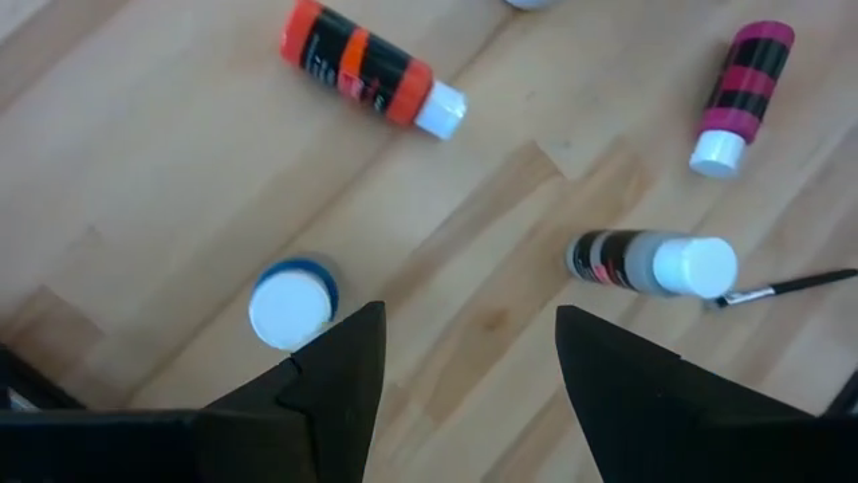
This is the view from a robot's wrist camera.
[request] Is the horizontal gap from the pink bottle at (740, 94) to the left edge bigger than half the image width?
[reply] yes
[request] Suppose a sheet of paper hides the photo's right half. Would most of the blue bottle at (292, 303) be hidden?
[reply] no
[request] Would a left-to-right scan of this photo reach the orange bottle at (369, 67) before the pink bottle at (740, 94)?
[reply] yes
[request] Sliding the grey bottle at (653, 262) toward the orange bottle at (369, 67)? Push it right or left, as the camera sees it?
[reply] left
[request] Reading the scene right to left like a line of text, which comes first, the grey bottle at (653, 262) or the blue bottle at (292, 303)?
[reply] the grey bottle
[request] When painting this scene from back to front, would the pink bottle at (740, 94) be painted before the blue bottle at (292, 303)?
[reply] yes
